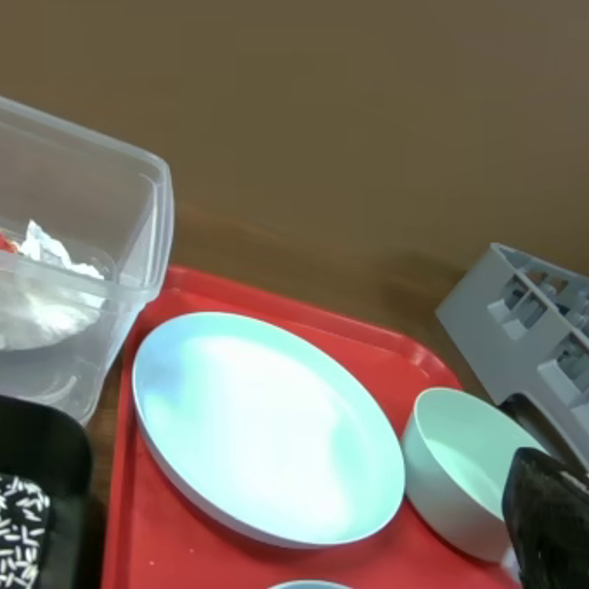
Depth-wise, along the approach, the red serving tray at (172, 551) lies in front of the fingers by 0.112 m.
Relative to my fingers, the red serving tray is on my left.
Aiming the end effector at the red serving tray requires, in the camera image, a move down.
